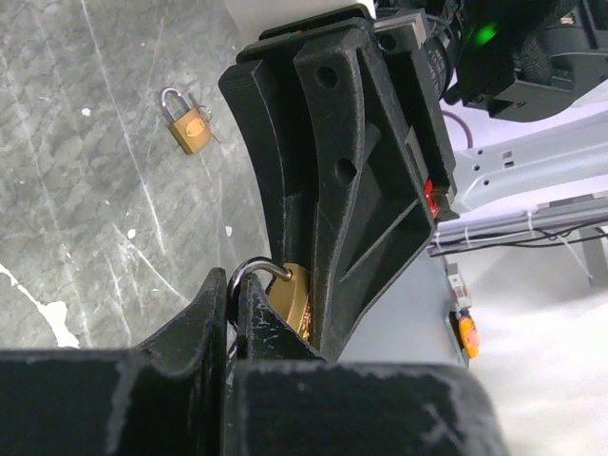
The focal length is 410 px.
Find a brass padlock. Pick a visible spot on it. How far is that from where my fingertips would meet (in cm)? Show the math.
Where the fingertips would meet: at (240, 278), depth ≈ 14.9 cm
Brass padlock: at (189, 128), depth ≈ 36.3 cm
Ahead = object depth − fingertip depth = 36.3 − 14.9 = 21.4 cm
Right of the fingertips ≈ -5.4 cm
Down from the fingertips ≈ -10.8 cm
Distance = √(ahead² + right² + down²) = √(21.4² + (-5.4)² + (-10.8)²) = 24.6 cm
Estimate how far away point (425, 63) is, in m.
0.144
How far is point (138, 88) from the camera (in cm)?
34.2
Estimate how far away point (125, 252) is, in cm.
30.1
